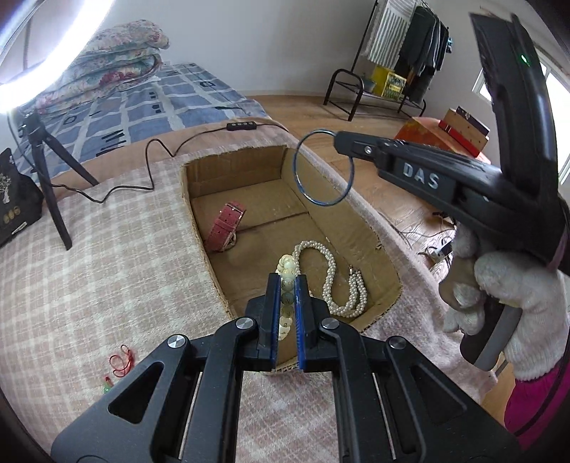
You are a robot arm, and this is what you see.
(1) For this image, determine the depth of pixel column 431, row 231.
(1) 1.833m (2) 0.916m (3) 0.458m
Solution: 2
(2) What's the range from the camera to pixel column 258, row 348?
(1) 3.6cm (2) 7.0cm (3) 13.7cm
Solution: 2
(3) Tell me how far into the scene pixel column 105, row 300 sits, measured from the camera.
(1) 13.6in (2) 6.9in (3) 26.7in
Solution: 2
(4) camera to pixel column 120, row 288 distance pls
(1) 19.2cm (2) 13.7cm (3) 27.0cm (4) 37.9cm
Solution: 1
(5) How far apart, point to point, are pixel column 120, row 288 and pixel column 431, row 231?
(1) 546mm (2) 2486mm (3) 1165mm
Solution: 3
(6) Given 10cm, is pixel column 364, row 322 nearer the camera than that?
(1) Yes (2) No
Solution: 2
